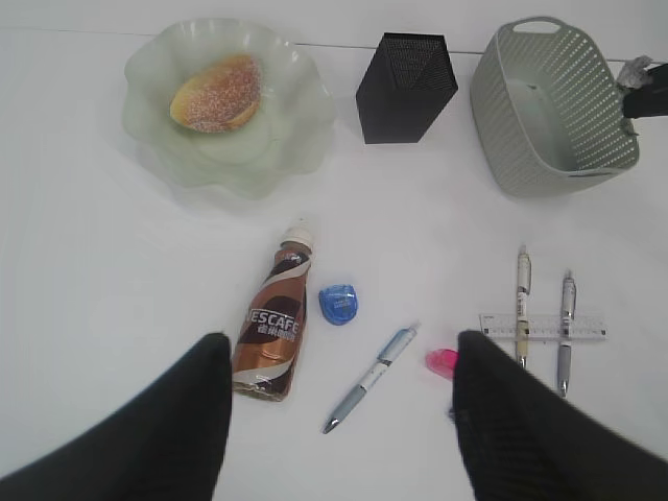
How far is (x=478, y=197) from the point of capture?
630mm

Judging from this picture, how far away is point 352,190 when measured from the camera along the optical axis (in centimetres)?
59.2

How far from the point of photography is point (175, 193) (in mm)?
540

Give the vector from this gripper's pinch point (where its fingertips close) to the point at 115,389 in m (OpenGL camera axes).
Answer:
(-0.198, -0.108, -0.340)

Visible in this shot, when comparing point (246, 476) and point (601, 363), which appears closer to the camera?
point (246, 476)

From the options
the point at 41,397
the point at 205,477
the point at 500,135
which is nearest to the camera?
the point at 205,477

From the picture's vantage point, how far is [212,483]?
4.15 inches

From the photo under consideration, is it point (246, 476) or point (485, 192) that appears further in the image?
point (485, 192)

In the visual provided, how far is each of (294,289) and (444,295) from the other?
0.184 metres

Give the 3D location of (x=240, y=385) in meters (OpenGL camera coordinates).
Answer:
(-0.081, -0.131, -0.441)

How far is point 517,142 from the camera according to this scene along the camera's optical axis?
57.5cm

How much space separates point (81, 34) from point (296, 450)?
0.501m

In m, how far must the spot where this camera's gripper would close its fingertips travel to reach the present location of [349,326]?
0.418

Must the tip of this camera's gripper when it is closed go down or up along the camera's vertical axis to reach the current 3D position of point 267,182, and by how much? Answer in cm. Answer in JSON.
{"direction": "up", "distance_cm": 8.6}

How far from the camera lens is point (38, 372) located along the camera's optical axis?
0.452 m

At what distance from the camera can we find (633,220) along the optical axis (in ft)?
2.212

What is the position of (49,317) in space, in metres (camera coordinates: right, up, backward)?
(-0.259, -0.077, -0.470)

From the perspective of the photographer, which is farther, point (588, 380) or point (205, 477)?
point (588, 380)

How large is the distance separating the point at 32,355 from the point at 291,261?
241 millimetres

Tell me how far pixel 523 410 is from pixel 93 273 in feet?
1.588

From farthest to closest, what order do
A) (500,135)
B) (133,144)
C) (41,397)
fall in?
1. (500,135)
2. (133,144)
3. (41,397)

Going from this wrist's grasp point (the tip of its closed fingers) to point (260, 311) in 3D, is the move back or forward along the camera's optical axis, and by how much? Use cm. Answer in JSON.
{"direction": "forward", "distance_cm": 34.5}

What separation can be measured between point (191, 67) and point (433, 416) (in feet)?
1.485

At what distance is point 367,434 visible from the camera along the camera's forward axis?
0.498 metres

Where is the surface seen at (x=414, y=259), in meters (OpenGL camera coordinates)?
(0.090, -0.030, -0.579)

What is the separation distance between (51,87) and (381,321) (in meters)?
0.430

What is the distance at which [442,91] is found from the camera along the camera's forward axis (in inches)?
21.01
